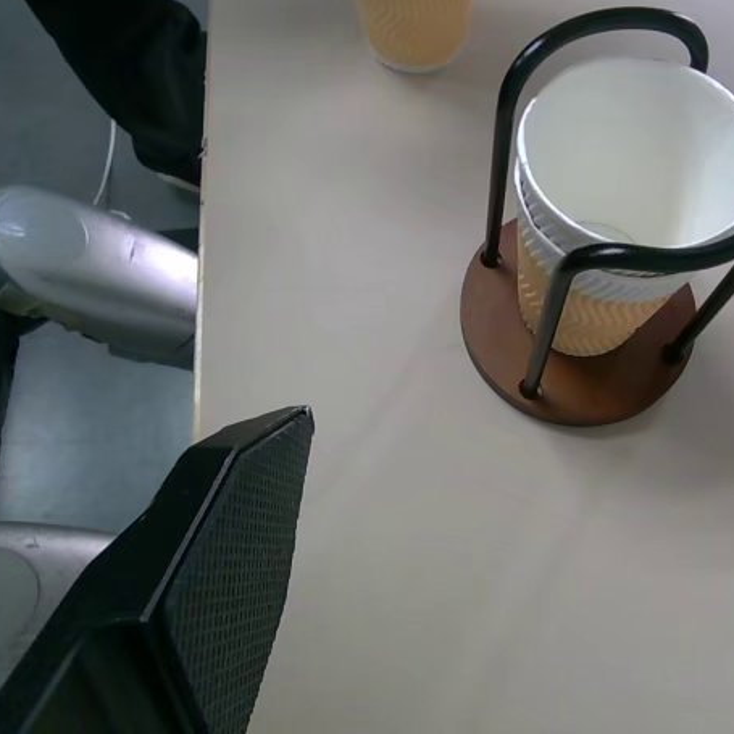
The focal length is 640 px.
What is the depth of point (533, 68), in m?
0.193
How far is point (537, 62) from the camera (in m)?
0.192
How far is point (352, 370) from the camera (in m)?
0.284
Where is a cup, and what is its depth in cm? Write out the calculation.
Location: (413, 0)
Edges: (360, 16), (468, 16)
Apparent span = 468 − 360 = 108 px
Actual span ≈ 5.5 cm
Distance from the camera = focal length × actual span / apparent span = 640 × 5.5 / 108 = 32.6 cm
